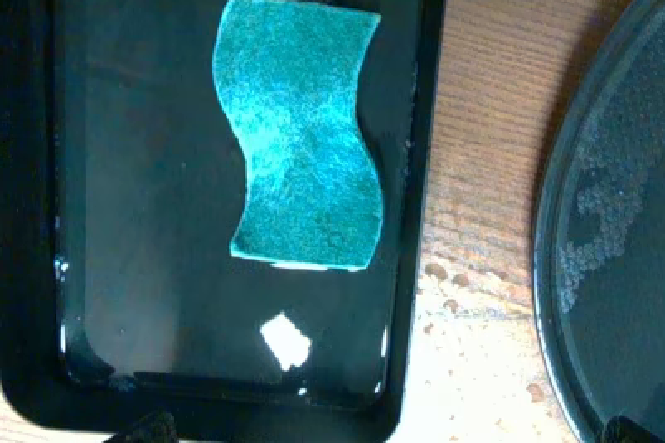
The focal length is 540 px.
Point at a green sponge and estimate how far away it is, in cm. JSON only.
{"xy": [291, 43], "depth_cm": 22.6}
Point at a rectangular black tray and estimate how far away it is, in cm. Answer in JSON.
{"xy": [131, 309], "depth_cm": 27.8}
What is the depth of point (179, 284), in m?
0.276
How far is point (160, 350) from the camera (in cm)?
28.3
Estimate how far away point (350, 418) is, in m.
0.280
